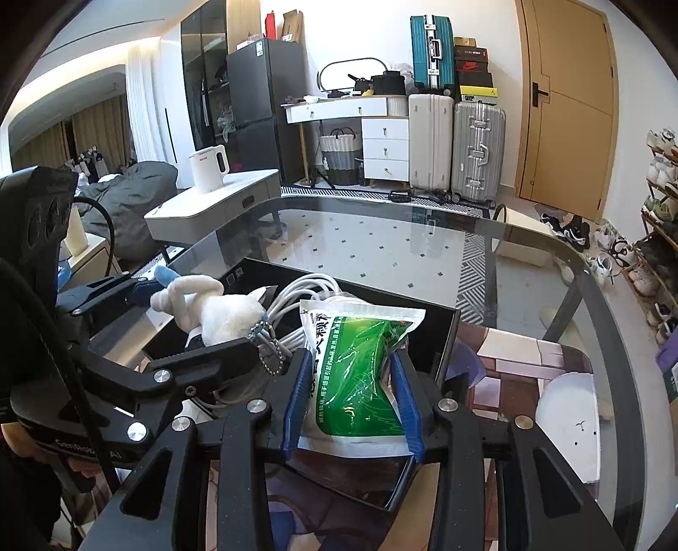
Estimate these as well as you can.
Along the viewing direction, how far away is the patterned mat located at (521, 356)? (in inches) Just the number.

7.8

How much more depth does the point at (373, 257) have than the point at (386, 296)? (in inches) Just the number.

7.7

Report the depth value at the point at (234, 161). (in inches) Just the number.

85.8

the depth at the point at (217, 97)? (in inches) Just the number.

71.3

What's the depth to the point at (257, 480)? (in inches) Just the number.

1.9

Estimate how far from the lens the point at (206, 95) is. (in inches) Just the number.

70.8

